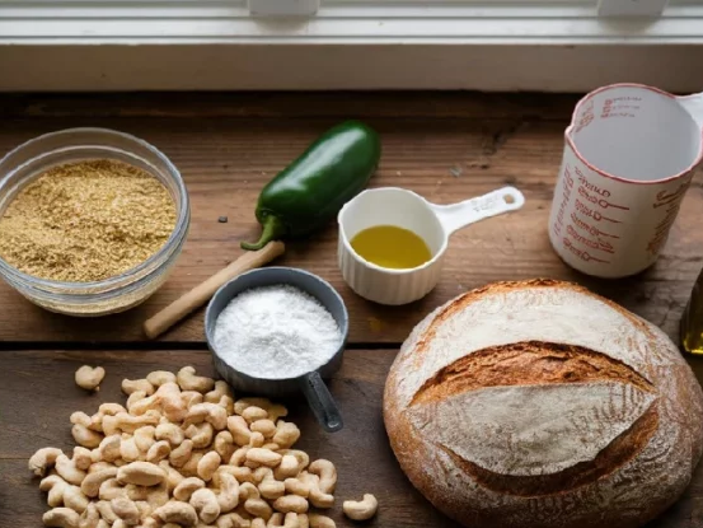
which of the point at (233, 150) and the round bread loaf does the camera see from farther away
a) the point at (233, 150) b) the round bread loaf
a

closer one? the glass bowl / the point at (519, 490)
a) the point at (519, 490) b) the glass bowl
a

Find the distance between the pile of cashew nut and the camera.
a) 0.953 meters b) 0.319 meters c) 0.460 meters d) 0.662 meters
a

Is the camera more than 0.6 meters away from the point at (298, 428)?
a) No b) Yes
b

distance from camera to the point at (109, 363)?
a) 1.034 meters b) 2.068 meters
a

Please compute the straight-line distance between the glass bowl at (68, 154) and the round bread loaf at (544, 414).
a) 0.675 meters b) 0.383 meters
b

